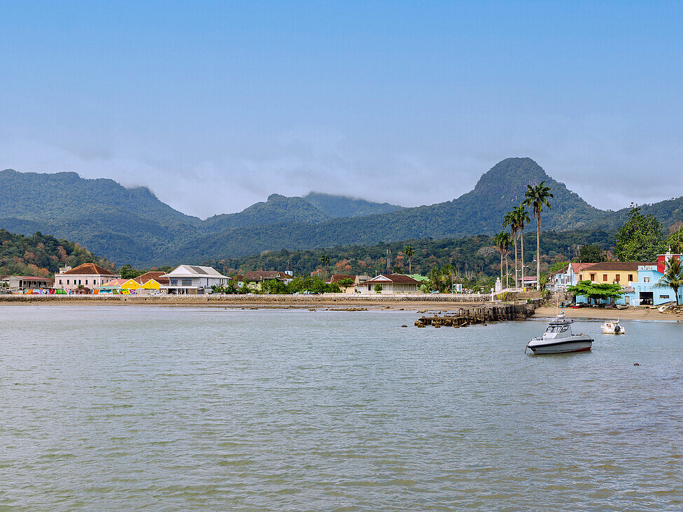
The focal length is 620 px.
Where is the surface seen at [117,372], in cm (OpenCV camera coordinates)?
(-1214, 634, 3357)

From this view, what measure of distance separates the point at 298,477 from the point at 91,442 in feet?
24.0

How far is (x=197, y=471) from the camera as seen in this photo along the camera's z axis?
15859mm

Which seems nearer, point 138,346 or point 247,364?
point 247,364

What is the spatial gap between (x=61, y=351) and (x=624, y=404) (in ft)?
122

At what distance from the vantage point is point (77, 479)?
50.2ft

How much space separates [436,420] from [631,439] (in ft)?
20.4

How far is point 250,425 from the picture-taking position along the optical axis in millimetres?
21008

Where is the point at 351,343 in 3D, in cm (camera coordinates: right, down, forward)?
(86, 720, 5091)

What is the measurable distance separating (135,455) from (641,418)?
56.4 ft

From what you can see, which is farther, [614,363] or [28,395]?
[614,363]

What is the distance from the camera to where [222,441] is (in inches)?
740

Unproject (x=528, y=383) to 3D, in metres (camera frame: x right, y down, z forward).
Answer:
(9.00, 6.18, 29.86)

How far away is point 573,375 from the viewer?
108ft

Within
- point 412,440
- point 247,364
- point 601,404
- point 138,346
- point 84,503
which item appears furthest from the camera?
point 138,346

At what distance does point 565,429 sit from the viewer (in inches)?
804

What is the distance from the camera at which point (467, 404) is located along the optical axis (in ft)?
80.7

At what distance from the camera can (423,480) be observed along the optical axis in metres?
15.2

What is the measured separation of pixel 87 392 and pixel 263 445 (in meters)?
12.8

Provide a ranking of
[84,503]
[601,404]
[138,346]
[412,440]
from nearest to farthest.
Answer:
1. [84,503]
2. [412,440]
3. [601,404]
4. [138,346]

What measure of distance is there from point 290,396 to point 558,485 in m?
13.9

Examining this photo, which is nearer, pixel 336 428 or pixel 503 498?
pixel 503 498

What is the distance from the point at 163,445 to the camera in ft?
60.3
